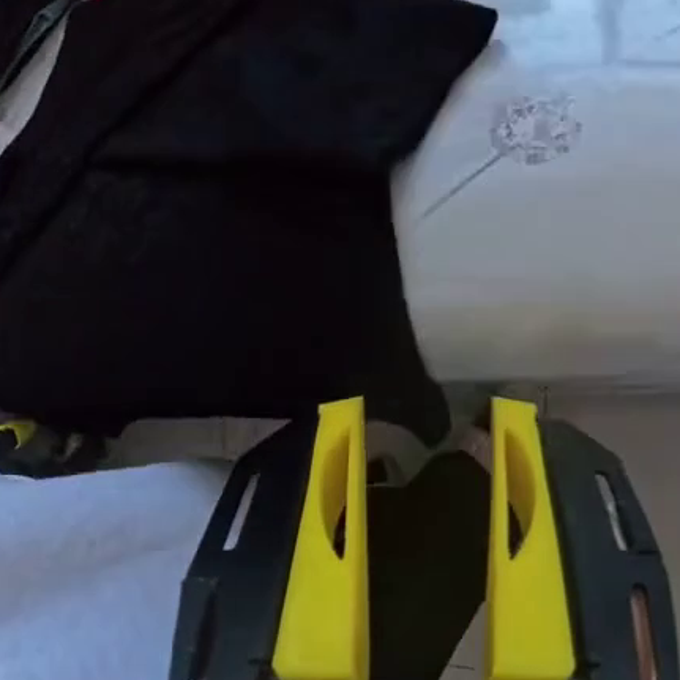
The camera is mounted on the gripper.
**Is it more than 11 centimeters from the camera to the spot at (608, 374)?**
yep

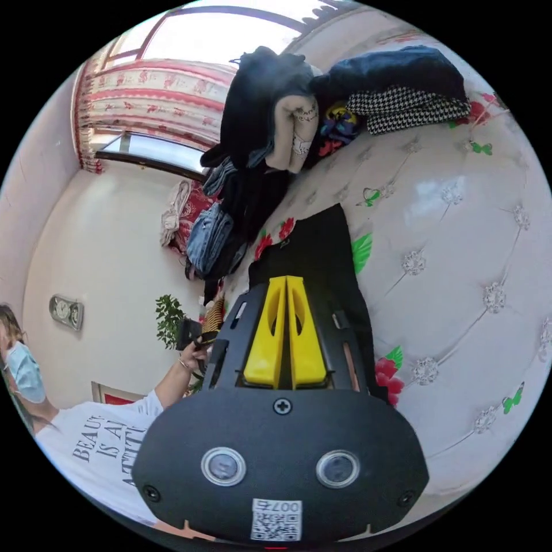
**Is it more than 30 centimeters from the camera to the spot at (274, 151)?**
yep

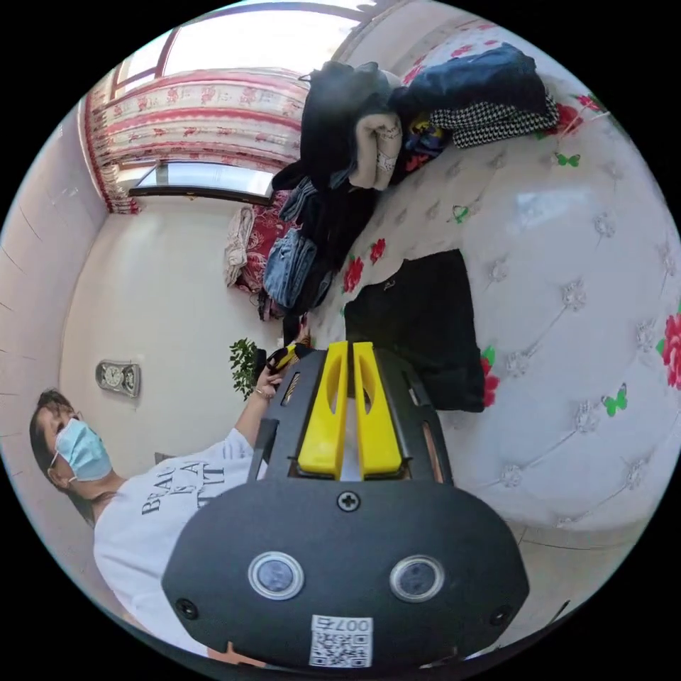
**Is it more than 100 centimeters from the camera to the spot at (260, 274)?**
yep

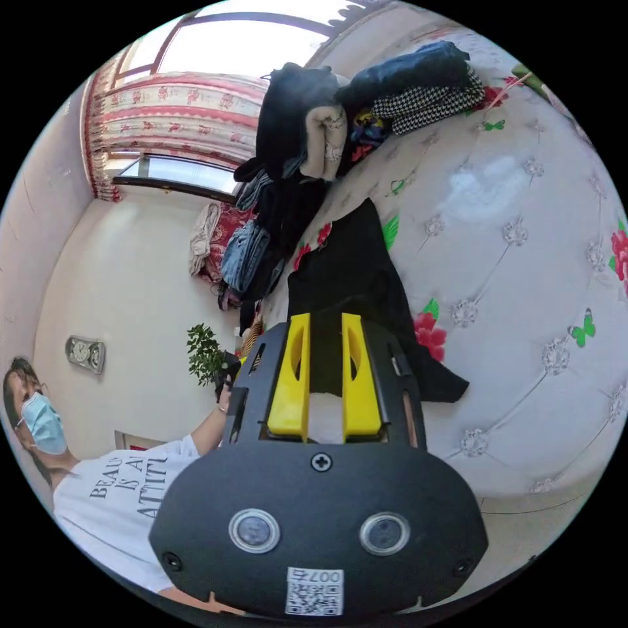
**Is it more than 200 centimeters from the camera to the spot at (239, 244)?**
nope

